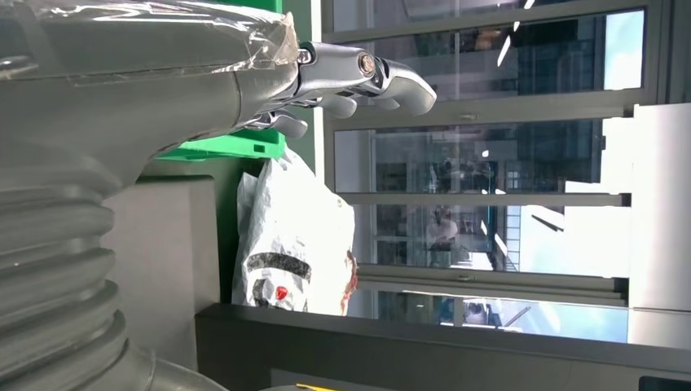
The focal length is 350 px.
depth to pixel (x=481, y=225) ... 2.16 m
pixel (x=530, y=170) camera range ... 2.05 m
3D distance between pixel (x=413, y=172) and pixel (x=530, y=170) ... 0.68 m
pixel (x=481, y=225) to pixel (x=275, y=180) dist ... 1.91 m
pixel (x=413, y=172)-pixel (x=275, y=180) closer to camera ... Pixel (x=275, y=180)
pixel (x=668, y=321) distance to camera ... 1.78 m
